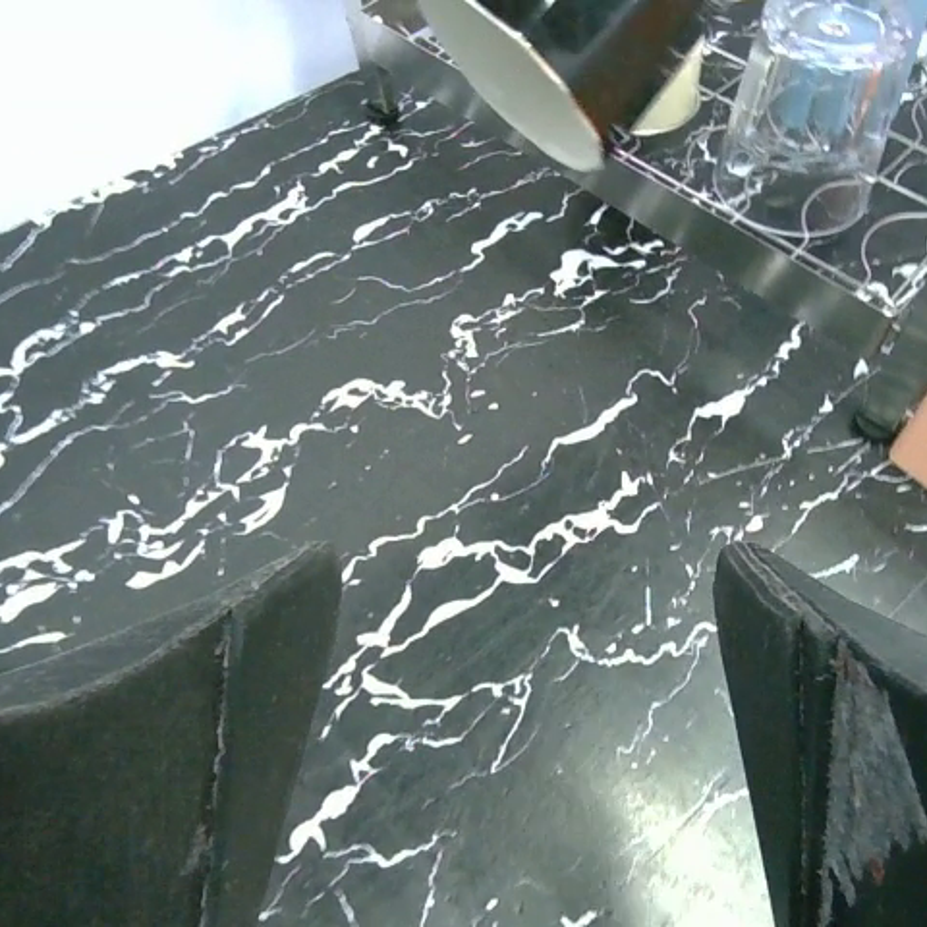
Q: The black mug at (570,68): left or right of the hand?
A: Right, as far as I can tell.
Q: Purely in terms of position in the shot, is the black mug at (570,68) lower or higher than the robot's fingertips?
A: The black mug at (570,68) is higher in the shot.
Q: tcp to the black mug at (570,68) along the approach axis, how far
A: Around 176 millimeters to go.
